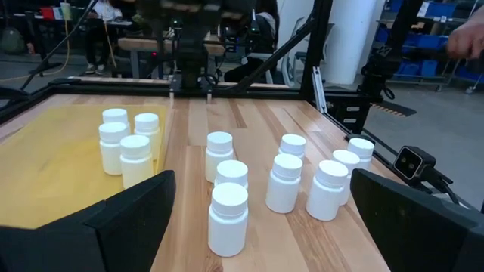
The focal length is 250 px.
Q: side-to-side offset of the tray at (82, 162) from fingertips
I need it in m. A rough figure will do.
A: left 0.27m
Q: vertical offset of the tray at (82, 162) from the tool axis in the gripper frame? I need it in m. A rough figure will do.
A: down 0.11m
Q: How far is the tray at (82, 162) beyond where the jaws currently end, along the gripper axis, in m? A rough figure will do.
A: 0.25m
